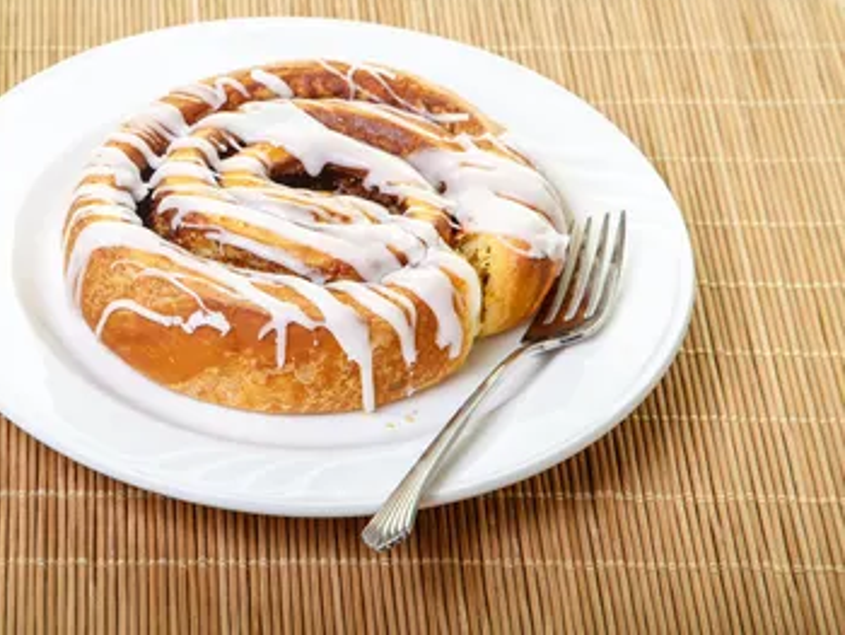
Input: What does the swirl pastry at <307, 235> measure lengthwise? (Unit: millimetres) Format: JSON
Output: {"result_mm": 147}
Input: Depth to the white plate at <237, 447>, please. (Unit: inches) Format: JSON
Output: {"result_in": 31.2}
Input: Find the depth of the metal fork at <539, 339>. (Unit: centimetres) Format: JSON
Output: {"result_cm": 83.0}
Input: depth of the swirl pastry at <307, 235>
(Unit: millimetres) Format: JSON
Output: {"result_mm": 822}
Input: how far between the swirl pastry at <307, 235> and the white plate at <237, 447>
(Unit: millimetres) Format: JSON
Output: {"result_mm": 69}
